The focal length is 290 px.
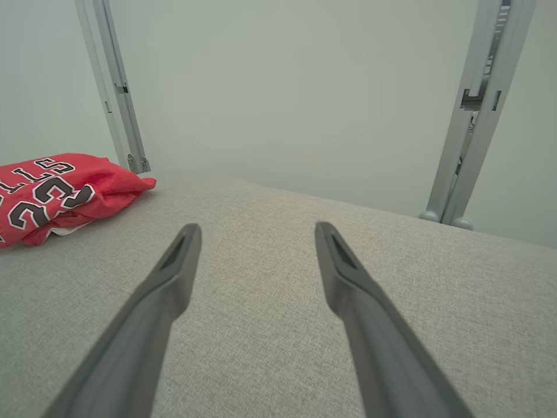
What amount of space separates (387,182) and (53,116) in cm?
89.6

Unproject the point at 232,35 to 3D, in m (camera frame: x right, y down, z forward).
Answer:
(-0.114, -0.437, 0.705)

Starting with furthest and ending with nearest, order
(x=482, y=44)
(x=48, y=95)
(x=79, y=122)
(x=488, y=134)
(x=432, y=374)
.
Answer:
(x=79, y=122), (x=48, y=95), (x=488, y=134), (x=482, y=44), (x=432, y=374)

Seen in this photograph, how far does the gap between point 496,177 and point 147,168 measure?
1.075m

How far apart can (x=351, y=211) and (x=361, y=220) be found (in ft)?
0.097

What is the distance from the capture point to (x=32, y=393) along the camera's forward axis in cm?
19.8

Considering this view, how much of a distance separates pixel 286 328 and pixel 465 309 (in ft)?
0.516

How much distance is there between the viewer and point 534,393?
0.656ft

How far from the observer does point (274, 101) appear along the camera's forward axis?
2.406ft

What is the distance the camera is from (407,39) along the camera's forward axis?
1.829ft

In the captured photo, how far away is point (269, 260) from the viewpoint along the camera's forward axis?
1.038 ft

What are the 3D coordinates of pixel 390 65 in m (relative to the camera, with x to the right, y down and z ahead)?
(0.222, -0.285, 0.590)

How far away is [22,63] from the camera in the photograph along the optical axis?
63.0 centimetres

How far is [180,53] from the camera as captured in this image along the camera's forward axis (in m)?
0.795

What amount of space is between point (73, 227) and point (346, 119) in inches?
22.95

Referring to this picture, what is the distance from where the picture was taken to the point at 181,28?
75.9cm

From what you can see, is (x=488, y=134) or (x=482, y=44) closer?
(x=482, y=44)

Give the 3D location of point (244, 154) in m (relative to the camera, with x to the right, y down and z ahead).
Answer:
(-0.099, -0.163, 0.850)

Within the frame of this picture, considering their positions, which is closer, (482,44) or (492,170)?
(482,44)

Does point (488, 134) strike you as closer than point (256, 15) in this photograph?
Yes

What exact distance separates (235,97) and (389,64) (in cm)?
38.6

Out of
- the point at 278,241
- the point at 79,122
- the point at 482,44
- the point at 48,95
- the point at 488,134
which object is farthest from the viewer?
the point at 79,122

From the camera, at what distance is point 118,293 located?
27.7 cm
